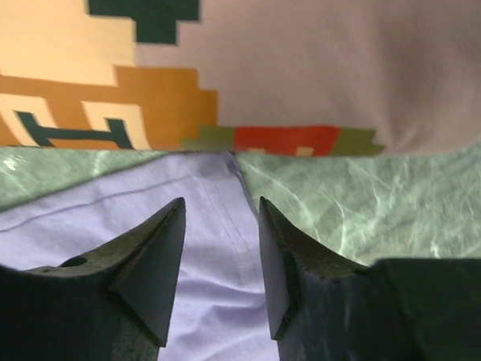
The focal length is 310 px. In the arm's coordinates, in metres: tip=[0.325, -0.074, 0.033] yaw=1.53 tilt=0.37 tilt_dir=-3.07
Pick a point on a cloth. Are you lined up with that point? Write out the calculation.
Cloth: at (219, 323)
Where the gripper would land: (224, 180)
Offset right in the image ≈ -0.006 m
Offset up in the image ≈ -0.123 m
Image right, in the arm's axes = (cos(yaw), sin(yaw)) = (cos(1.53), sin(1.53)) = (0.041, 0.999)
Image up, in the arm's axes = (-sin(yaw), cos(yaw)) = (-0.999, 0.041)
Move = offset right · image right + offset up · image up = -0.006 · (0.041, 0.999) + (-0.123) · (-0.999, 0.041) = (0.123, -0.011) m
Goal = tip + move = (0.325, -0.074) + (0.123, -0.011) = (0.448, -0.085) m
Distance to move = √(0.123² + (-0.011)²) = 0.123 m
Lined up (within 0.02 m)? 0.123 ≥ 0.02, so no
